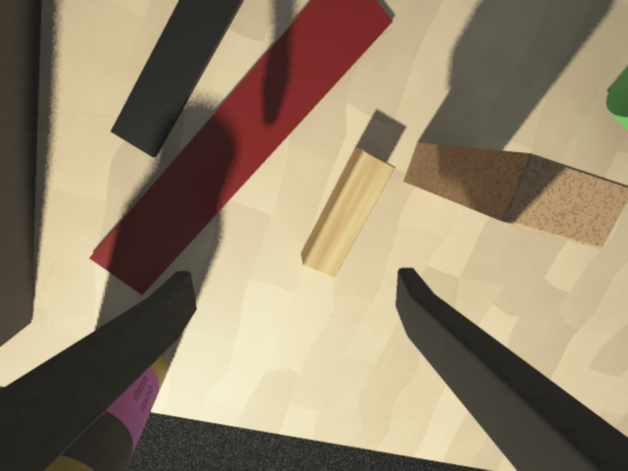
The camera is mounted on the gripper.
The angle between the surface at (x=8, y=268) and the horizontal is 90°.
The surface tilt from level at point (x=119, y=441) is 90°.
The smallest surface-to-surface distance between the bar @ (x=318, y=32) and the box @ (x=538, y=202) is 2in.
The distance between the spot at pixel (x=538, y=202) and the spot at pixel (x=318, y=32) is 5in.
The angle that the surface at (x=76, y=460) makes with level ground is 88°.
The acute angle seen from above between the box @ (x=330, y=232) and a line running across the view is 63°.
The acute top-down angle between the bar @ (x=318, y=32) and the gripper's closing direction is 44°.
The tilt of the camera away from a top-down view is 18°.
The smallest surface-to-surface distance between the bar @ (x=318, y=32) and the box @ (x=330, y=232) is 1in.
